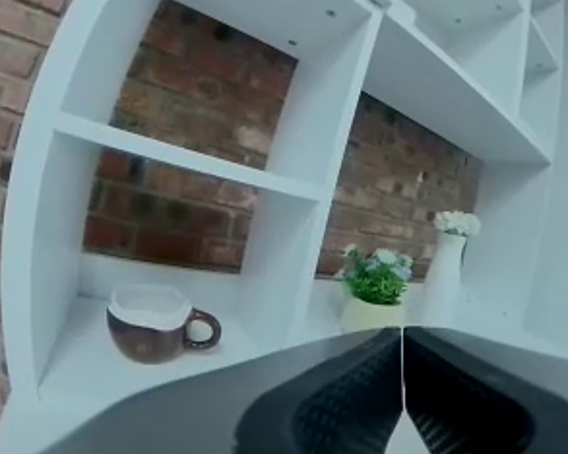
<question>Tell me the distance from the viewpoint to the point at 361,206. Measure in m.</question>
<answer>0.724</answer>
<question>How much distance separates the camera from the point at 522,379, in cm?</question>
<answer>5.4</answer>
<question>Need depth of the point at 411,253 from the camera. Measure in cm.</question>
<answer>82.8</answer>
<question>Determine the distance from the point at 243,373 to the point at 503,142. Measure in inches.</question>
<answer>30.2</answer>
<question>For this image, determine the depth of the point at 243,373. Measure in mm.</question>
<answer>85</answer>
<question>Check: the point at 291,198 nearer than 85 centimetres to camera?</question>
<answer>yes</answer>
